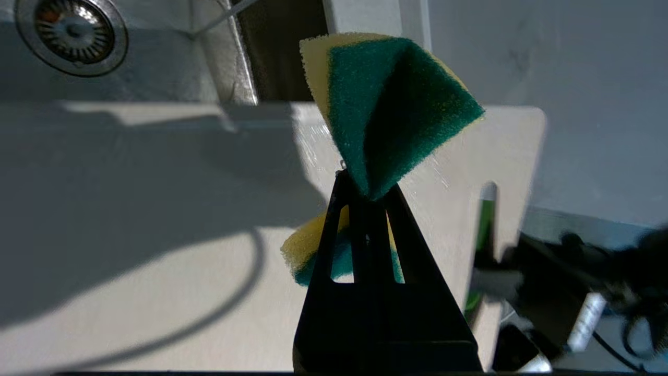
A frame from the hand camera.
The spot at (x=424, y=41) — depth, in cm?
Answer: 57.6 cm
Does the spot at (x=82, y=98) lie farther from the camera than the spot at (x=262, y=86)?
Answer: Nope
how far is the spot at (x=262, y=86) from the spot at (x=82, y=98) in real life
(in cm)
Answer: 29.2 cm
